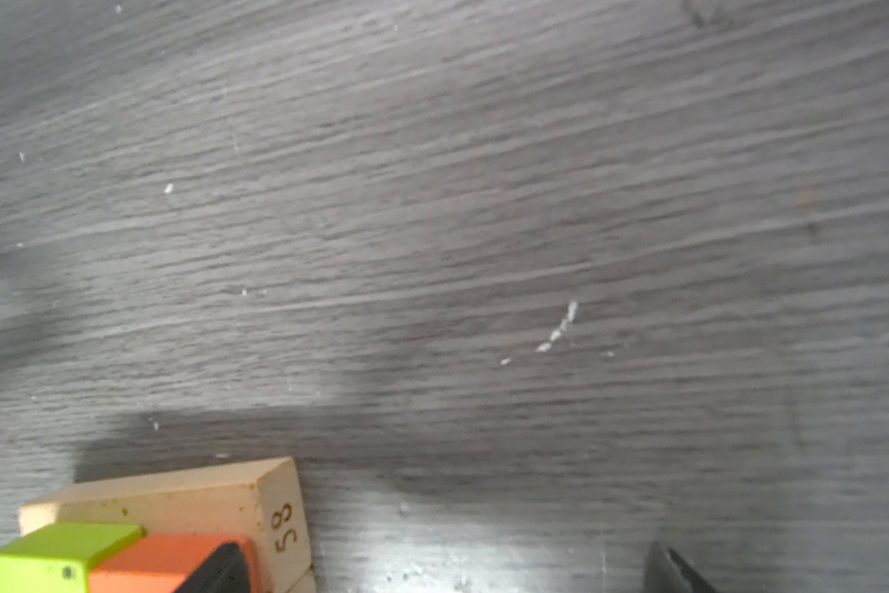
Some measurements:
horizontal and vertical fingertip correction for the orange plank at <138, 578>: Left by 5.7 cm, down by 0.2 cm
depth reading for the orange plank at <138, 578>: 9.5 cm
